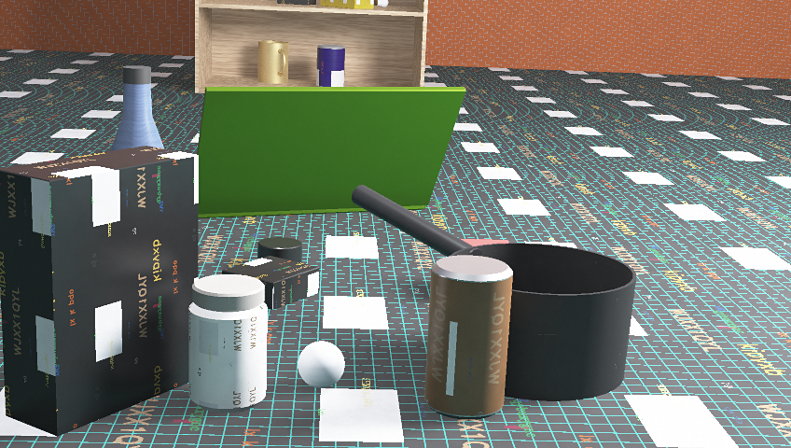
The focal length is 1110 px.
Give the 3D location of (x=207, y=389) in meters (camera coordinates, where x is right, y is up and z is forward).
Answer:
(-0.149, -0.132, 0.885)

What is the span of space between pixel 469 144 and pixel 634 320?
1.090 metres

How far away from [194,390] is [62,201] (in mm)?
193

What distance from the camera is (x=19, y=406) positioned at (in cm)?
85.7

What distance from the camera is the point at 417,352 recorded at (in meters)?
1.049

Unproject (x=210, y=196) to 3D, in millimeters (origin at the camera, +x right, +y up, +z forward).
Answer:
(-249, 37, 1501)

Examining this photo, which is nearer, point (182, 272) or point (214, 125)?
point (182, 272)

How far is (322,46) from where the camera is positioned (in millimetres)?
2914

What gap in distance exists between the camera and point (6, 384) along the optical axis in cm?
86.1

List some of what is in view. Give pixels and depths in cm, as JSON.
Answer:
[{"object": "ball", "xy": [321, 364], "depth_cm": 93.2}, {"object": "box", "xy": [96, 283], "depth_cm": 84.4}]

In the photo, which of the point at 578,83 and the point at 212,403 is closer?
the point at 212,403

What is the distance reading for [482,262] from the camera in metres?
0.908

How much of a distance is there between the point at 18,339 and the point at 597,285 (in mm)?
526

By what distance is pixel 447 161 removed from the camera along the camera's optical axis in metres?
2.022

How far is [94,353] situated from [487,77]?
106.70 inches

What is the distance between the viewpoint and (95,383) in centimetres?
86.0

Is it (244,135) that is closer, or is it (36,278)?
(36,278)

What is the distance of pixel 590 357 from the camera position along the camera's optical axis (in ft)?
3.103
